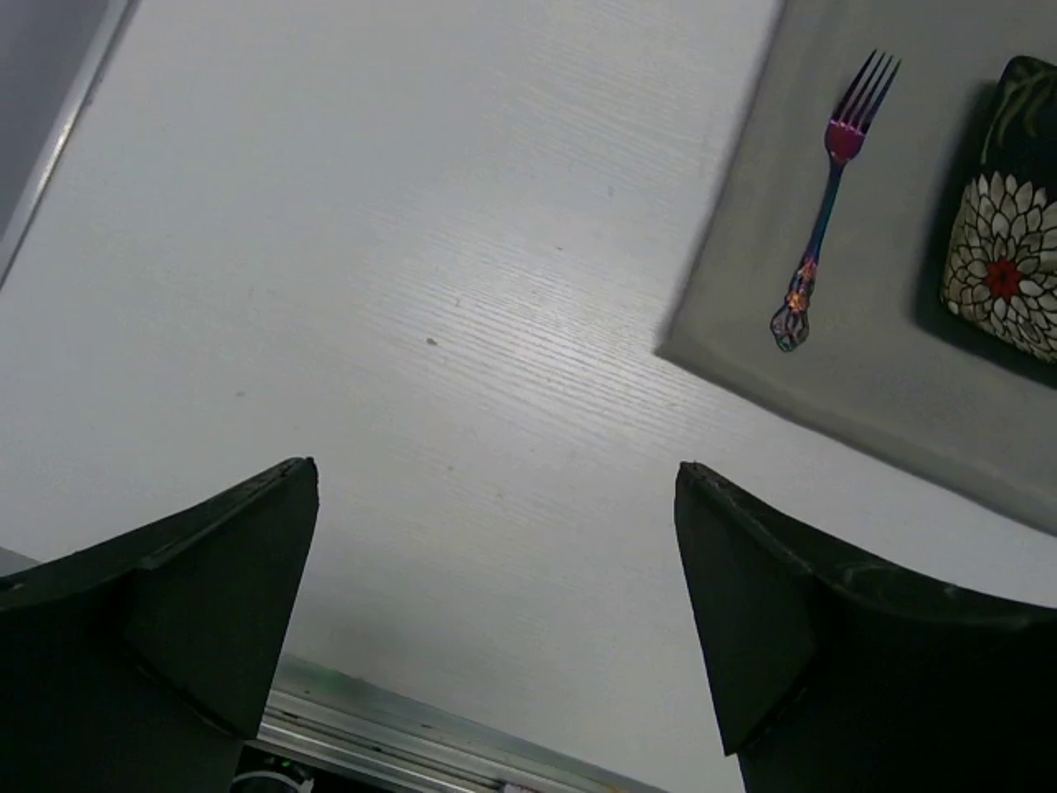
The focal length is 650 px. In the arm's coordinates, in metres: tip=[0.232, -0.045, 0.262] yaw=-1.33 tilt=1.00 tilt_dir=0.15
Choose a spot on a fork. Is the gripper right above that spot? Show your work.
Fork: at (856, 108)
Where the gripper would land: (453, 472)
Gap right in the image ≈ 0.267 m
Gap up in the image ≈ 0.244 m
Image right, in the arm's axes = (cos(yaw), sin(yaw)) = (cos(-1.33), sin(-1.33)) = (0.238, -0.971)
Image up, in the arm's axes = (-sin(yaw), cos(yaw)) = (0.971, 0.238)
Move = gap right × image right + gap up × image up = 0.267 × (0.238, -0.971) + 0.244 × (0.971, 0.238) = (0.300, -0.201) m
Goal = tip + move = (0.232, -0.045) + (0.300, -0.201) = (0.532, -0.246) m
Length of the move = √(0.300² + (-0.201)²) = 0.361 m
Lined up (within 0.02 m)? 0.361 ≥ 0.02, so no
